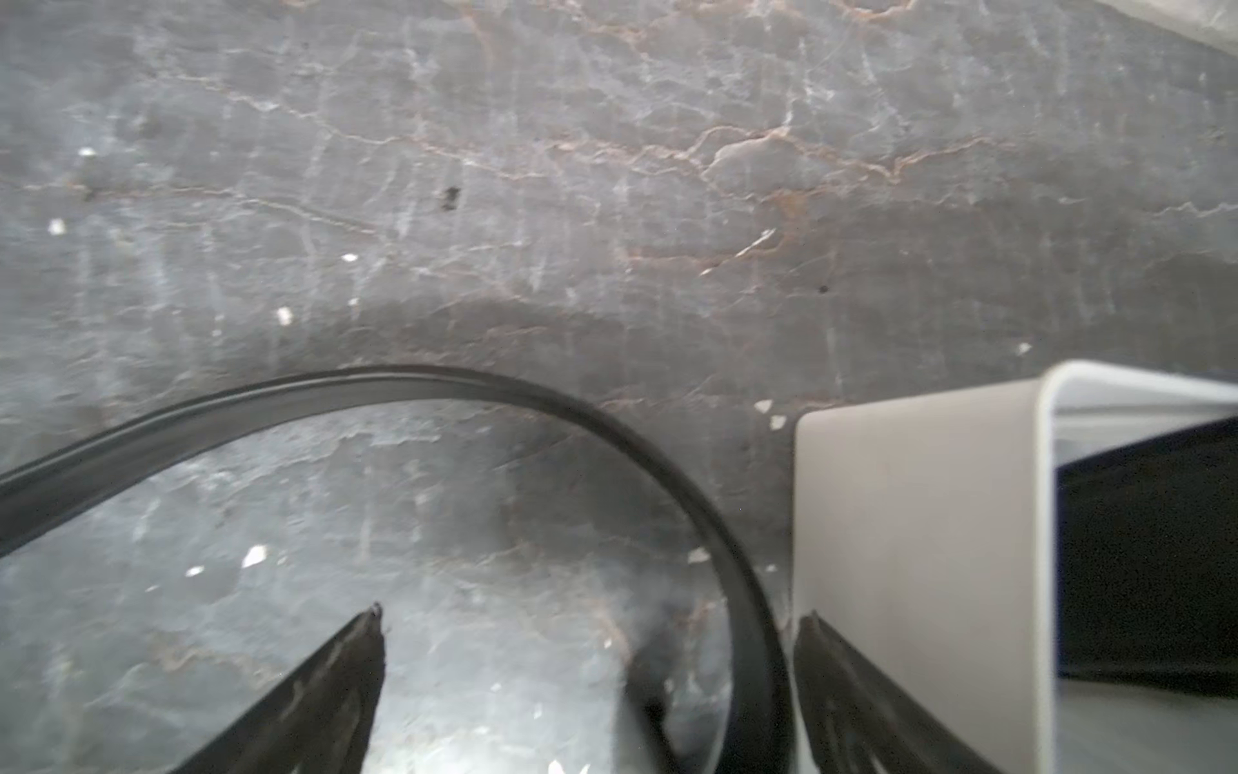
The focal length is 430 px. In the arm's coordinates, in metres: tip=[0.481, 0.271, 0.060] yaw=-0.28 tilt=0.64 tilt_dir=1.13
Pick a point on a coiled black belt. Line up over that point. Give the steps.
Coiled black belt: at (763, 705)
Where the gripper would land: (586, 583)
Error right in the image: about 0.057 m
Error up in the image: about -0.036 m
Image right, in the arm's axes = (cos(yaw), sin(yaw)) = (cos(-0.28), sin(-0.28)) = (0.961, -0.276)
Image up, in the arm's axes = (-sin(yaw), cos(yaw)) = (0.276, 0.961)
Move = error right * image right + error up * image up = 0.057 * (0.961, -0.276) + (-0.036) * (0.276, 0.961) = (0.045, -0.050) m
Target = tip + move = (0.481, 0.271) + (0.045, -0.050) = (0.526, 0.221) m
Length of the move = sqrt(0.045^2 + (-0.050)^2) = 0.067 m
Lined up to begin with (within 0.02 m)? 0.067 >= 0.02, so no
